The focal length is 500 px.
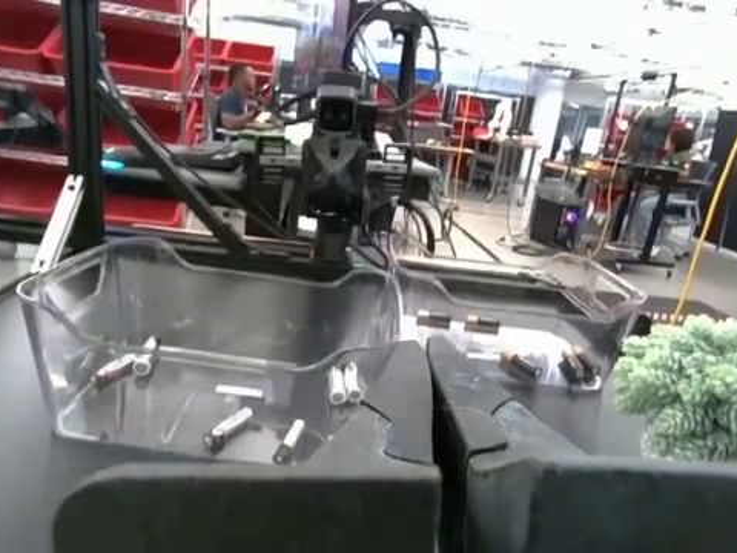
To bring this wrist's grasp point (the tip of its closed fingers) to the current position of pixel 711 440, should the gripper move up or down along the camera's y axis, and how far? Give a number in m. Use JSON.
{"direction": "down", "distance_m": 0.086}

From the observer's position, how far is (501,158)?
5.130 metres

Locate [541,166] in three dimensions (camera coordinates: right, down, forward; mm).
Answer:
(1760, -1116, 5097)

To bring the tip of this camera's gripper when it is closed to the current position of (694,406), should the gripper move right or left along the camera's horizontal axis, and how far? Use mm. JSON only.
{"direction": "right", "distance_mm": 204}

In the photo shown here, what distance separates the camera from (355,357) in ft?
1.100

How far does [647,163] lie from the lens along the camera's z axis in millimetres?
4709

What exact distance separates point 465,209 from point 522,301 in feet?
14.701

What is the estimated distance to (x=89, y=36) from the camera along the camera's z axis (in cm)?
64.3

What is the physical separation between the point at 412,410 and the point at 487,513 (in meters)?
0.020

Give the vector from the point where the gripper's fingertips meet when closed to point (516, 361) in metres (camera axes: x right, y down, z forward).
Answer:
(0.151, 0.073, 0.432)

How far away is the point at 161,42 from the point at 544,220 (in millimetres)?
3758

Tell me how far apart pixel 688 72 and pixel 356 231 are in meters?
5.397

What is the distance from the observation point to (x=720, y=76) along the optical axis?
4.650m

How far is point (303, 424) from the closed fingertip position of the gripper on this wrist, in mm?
259

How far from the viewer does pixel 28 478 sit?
1.028 feet

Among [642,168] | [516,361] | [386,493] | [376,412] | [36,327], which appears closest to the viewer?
[386,493]

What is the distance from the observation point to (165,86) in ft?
9.371

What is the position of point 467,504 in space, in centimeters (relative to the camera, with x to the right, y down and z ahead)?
(1.3, 3.1, 6.7)

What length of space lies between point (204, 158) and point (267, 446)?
1.081m

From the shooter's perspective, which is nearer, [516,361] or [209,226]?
[516,361]

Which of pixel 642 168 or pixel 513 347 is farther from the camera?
pixel 642 168

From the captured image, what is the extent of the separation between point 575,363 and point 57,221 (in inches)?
25.94

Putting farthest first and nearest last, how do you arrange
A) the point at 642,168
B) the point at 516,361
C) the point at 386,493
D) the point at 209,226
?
the point at 642,168
the point at 209,226
the point at 516,361
the point at 386,493

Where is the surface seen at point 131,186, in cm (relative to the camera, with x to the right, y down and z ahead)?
(-54.3, -20.5, 113.7)

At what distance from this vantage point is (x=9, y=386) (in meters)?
0.401

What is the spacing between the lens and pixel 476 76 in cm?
523.2
